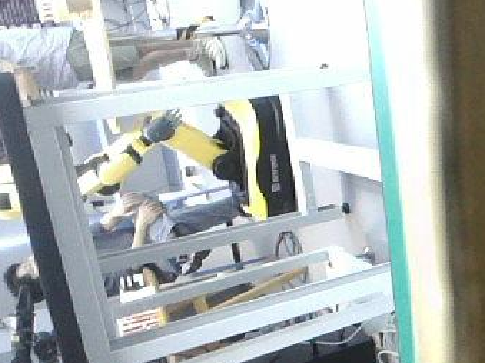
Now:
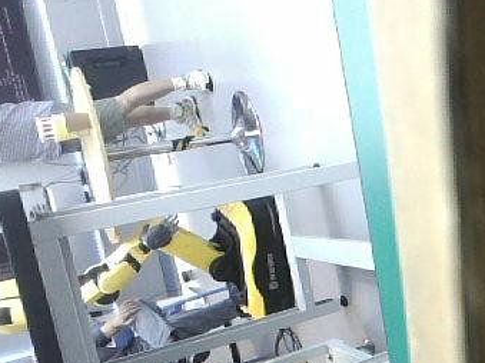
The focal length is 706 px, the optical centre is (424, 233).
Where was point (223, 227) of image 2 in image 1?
[227, 124]
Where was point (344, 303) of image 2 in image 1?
[345, 211]
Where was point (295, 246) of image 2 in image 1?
[299, 149]
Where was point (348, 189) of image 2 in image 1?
[357, 93]
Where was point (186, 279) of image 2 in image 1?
[189, 174]
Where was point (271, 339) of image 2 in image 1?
[272, 241]
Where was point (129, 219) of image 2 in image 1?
[130, 110]
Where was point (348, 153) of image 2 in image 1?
[359, 56]
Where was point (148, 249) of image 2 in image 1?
[149, 142]
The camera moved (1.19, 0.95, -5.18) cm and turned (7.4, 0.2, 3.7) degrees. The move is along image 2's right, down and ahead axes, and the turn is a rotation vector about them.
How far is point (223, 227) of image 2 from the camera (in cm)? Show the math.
Same point in image 1: (227, 124)
Lens distortion: small
With the camera's turn undone = (227, 124) rotated by (-7.4, -0.2, -3.7) degrees = (223, 229)
Shift in y = 229 - 227 = 2 px, too small to triangulate
Depth by eye ≈ 350.5 cm
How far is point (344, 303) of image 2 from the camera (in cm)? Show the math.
Same point in image 1: (345, 211)
Lens distortion: small
With the camera's turn undone = (345, 211) rotated by (-7.4, -0.2, -3.7) degrees = (344, 308)
Shift in y = 308 - 303 = 5 px, too small to triangulate
Depth by eye ≈ 316.1 cm
